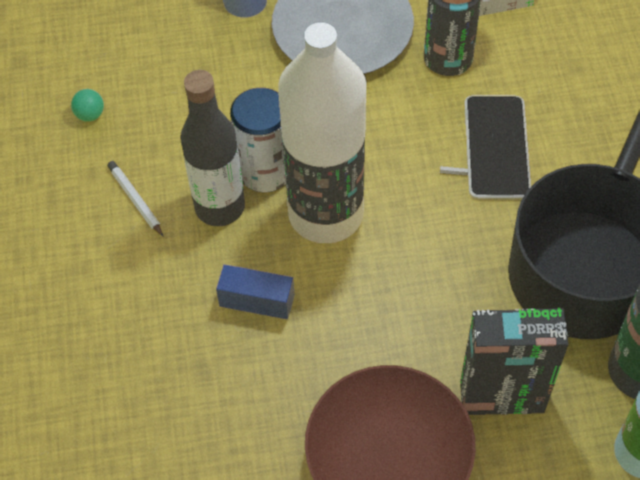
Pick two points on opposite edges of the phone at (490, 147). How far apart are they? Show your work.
Actual size ≈ 7.2 cm
Edge pixels: (467, 149), (527, 146)
Apparent size = √((527 − 467)² + (149 − 146)²) = 60 px
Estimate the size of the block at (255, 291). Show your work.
Actual size ≈ 8.5 cm
Edge pixels: (217, 284), (293, 299)
Apparent size = √((293 − 217)² + (299 − 284)²) = 77 px
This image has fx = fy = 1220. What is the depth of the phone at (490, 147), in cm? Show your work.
Distance = focal length × actual size ÷ apparent size = 1220 × 7.2 ÷ 60 = 146.4 cm
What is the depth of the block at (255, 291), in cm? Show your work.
Distance = focal length × actual size ÷ apparent size = 1220 × 8.5 ÷ 77 = 134.7 cm
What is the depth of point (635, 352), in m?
1.220
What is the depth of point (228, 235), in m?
1.406
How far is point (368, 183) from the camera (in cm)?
143.9
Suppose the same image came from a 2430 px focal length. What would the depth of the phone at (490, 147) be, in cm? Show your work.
Distance = focal length × actual size ÷ apparent size = 2430 × 7.2 ÷ 60 = 291.6 cm
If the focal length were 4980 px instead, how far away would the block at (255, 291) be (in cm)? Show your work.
Distance = focal length × actual size ÷ apparent size = 4980 × 8.5 ÷ 77 = 549.7 cm
